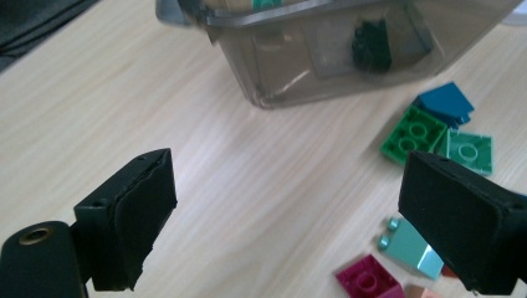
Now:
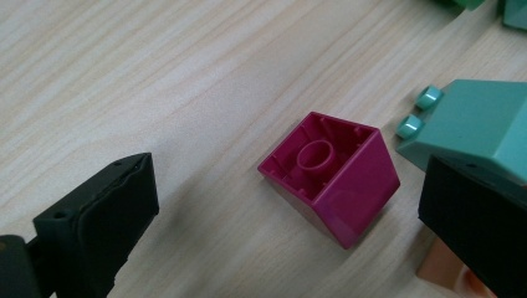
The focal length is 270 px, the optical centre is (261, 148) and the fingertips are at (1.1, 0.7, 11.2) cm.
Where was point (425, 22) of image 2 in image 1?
[391, 172]
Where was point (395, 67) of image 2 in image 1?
[375, 202]
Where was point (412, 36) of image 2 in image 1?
[383, 182]
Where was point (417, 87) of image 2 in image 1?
[388, 214]
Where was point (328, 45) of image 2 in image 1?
[337, 192]
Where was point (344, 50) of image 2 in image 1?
[346, 194]
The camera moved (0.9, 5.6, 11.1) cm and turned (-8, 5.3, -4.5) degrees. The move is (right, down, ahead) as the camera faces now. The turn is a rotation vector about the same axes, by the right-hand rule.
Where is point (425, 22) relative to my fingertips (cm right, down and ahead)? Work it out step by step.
In image 1: (391, 172)
Lens distortion: small
Corrected for the turn = (391, 172) rotated by (8, -5.3, 4.5) degrees = (360, 143)
Disparity in y = 143 - 22 = 121 px
Pixels from centre = 143 - 148 = -5 px
Depth = (focal length * move down - pixels from centre * move ahead) / disparity = (270 * 5.6 - (-5) * 11.1) / 121 = (1512 - (-55.5)) / 121 = 1567.5 / 121 = 13.0 cm
Right of the camera = (x - centre x) * depth / focal length = (425 - 261) * 13.0 / 270 = 7.9 cm
Down from the camera = (y - centre y) * depth / focal length = (22 - 148) * 13.0 / 270 = -6.1 cm
Offset = (right, down, depth) - fingertips = (7.9, -6.1, 13.0) - (1.1, 0.7, 11.2) = (6.8, -6.8, 1.8) cm
Between the fingers? no
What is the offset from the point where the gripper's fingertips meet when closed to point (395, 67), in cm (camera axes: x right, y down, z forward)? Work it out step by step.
In image 1: (375, 202)
Lens distortion: small
Corrected for the turn = (375, 202) rotated by (8, -5.3, 4.5) degrees = (342, 170)
Disparity in y = 170 - 67 = 103 px
Pixels from centre = 170 - 148 = 22 px
Depth = (focal length * move down - pixels from centre * move ahead) / disparity = (270 * 5.6 - 22 * 11.1) / 103 = (1512 - 244.2) / 103 = 1267.8 / 103 = 12.3 cm
Right of the camera = (x - centre x) * depth / focal length = (395 - 261) * 12.3 / 270 = 6.1 cm
Down from the camera = (y - centre y) * depth / focal length = (67 - 148) * 12.3 / 270 = -3.7 cm
Offset = (right, down, depth) - fingertips = (6.1, -3.7, 12.3) - (1.1, 0.7, 11.2) = (5.0, -4.4, 1.1) cm
Between the fingers? no
